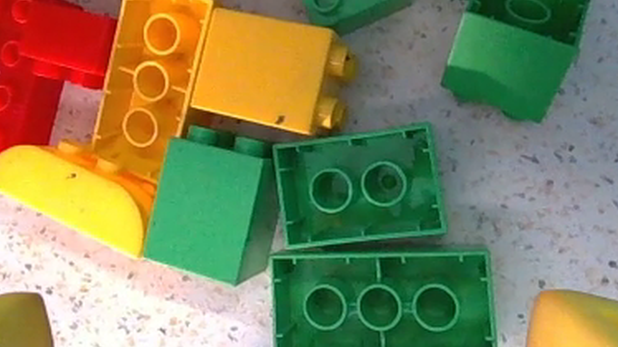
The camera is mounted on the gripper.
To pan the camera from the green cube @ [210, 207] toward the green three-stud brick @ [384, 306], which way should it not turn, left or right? left
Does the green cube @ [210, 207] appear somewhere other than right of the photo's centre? yes
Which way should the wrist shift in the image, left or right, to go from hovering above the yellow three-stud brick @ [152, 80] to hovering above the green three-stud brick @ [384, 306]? right
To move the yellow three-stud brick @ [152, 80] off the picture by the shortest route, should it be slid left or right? left
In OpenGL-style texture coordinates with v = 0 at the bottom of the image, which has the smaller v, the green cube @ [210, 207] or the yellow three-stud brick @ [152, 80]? the green cube
